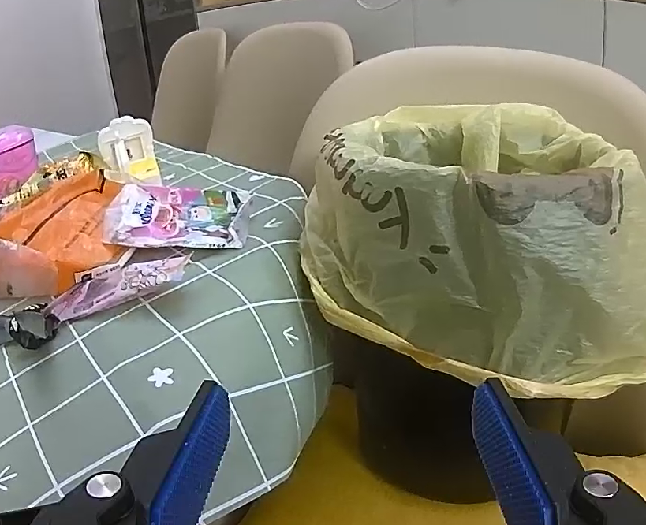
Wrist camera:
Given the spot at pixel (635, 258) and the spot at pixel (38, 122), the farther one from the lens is the spot at pixel (38, 122).
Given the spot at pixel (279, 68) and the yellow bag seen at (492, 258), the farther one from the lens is the spot at pixel (279, 68).
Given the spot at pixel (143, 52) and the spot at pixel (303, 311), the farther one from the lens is the spot at pixel (143, 52).
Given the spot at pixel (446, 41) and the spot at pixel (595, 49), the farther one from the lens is the spot at pixel (446, 41).
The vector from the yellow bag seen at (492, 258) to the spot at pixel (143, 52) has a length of 75.5 in.
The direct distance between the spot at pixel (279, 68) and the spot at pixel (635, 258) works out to 36.5 in.
